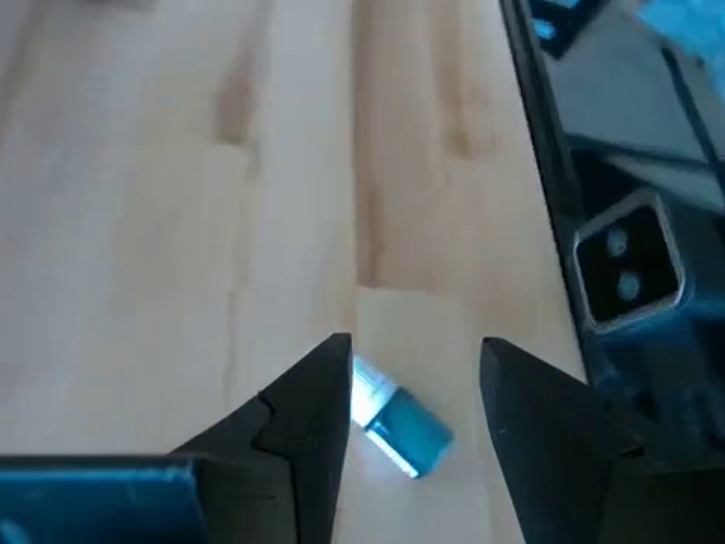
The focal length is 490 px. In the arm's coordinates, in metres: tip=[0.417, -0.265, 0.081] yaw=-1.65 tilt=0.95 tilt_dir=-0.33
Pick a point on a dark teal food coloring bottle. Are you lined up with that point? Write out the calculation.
Dark teal food coloring bottle: at (402, 428)
Going straight down, the gripper lands at: (362, 418)
Gap right in the image ≈ 0.012 m
Gap up in the image ≈ -0.003 m
Image right, in the arm's axes = (cos(yaw), sin(yaw)) = (cos(-1.65), sin(-1.65)) = (-0.079, -0.997)
Image up, in the arm's axes = (-sin(yaw), cos(yaw)) = (0.997, -0.079)
Move = gap right × image right + gap up × image up = 0.012 × (-0.079, -0.997) + (-0.003) × (0.997, -0.079) = (-0.004, -0.012) m
New position = tip + move = (0.417, -0.265) + (-0.004, -0.012) = (0.413, -0.277) m
Length of the move = √((-0.004)² + (-0.012)²) = 0.013 m
Lined up (within 0.02 m)? 0.013 < 0.02, so yes
